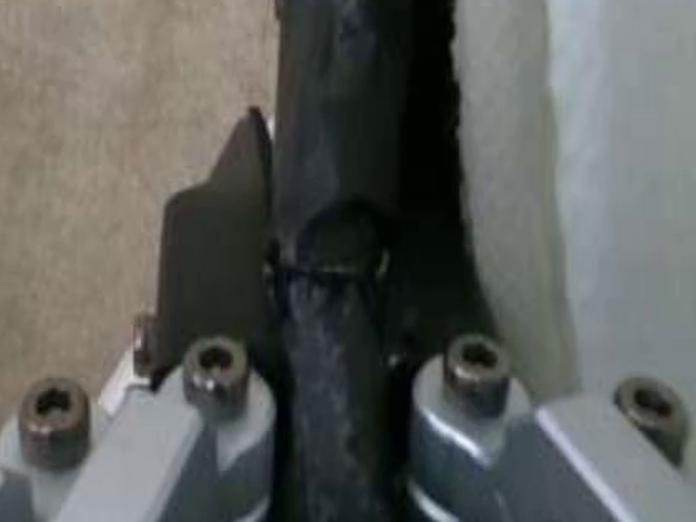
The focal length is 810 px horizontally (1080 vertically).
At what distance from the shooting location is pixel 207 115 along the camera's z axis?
587 mm

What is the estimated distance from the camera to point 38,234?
515 millimetres

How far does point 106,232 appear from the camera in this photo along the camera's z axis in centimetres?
53.2

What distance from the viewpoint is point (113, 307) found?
1.698ft

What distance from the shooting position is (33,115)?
1.767 ft

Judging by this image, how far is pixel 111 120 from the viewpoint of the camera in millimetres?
559
